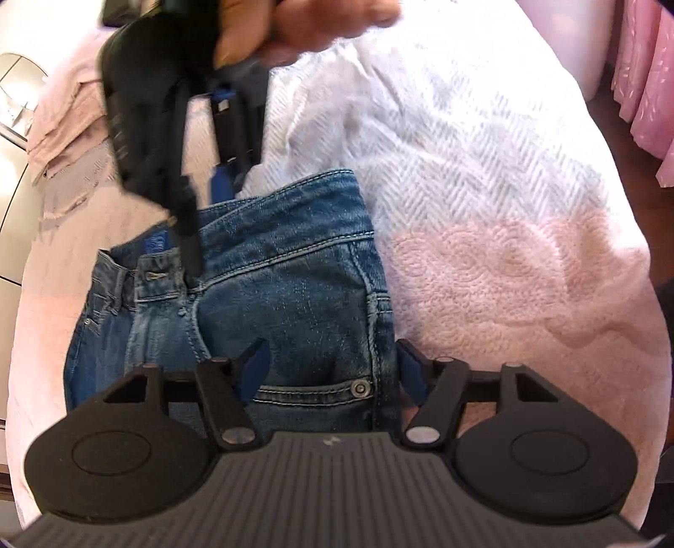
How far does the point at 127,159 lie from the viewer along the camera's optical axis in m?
0.138

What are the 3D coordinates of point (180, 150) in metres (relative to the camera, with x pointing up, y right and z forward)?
(0.074, -0.090, 0.157)

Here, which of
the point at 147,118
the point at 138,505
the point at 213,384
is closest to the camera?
the point at 138,505

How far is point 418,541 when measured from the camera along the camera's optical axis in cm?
3.7

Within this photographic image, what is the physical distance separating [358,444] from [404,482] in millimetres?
15

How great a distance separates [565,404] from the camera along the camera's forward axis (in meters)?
0.065

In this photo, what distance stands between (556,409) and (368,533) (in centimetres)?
6.0

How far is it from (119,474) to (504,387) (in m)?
0.105

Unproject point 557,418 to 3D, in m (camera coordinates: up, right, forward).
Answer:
(-0.036, 0.058, 0.061)

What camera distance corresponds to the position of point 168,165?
0.513 ft

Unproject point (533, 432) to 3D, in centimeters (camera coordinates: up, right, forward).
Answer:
(-3.7, 4.8, 5.8)

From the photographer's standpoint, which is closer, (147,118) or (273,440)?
(273,440)

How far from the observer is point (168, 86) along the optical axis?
134mm

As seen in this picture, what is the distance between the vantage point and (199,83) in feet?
0.488

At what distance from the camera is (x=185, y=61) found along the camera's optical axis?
0.432 ft

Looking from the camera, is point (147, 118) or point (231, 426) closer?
point (231, 426)

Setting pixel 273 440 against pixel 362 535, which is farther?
pixel 273 440

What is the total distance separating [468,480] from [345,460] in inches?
1.02

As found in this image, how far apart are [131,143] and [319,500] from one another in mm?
179

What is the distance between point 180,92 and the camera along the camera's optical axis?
0.142 m

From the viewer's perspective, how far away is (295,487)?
5.1 cm

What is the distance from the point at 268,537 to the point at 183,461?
1.02 inches

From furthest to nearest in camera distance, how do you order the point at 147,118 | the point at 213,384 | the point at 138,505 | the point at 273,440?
the point at 147,118, the point at 213,384, the point at 273,440, the point at 138,505
